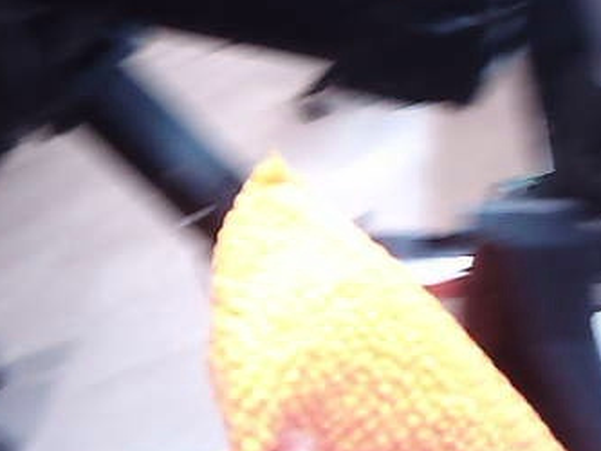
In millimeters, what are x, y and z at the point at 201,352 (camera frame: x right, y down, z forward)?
(-257, 329, 2193)

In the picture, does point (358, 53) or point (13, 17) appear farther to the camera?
point (13, 17)

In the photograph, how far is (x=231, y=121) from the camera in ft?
10.740

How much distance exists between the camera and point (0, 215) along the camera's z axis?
3748 millimetres

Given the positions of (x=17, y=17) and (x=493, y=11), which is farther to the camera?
(x=17, y=17)

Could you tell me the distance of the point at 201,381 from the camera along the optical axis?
6.885 ft

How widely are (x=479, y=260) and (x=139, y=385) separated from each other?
2.104 m

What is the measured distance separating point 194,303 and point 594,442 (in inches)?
88.13

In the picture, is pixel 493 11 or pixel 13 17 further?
pixel 13 17

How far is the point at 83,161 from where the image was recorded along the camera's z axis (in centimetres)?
375.1

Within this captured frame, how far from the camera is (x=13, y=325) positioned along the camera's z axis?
284.6 cm

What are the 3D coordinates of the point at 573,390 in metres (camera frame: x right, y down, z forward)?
(0.061, 0.037, 0.184)

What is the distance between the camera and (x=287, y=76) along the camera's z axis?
3.341 metres

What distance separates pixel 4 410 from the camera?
2.458 metres

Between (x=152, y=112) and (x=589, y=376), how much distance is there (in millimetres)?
342

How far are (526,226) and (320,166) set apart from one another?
243.8 centimetres

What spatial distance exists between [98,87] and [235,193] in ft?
0.321

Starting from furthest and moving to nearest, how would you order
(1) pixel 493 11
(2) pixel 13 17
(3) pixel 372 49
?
(2) pixel 13 17, (3) pixel 372 49, (1) pixel 493 11

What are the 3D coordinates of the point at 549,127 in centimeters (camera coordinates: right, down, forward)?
(7.4, -2.9, 24.1)

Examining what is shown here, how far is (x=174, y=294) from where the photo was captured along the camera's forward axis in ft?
8.125

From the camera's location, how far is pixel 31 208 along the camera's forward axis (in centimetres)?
363.7

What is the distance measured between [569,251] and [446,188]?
6.535 ft

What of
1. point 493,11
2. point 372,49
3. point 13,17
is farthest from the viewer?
point 13,17
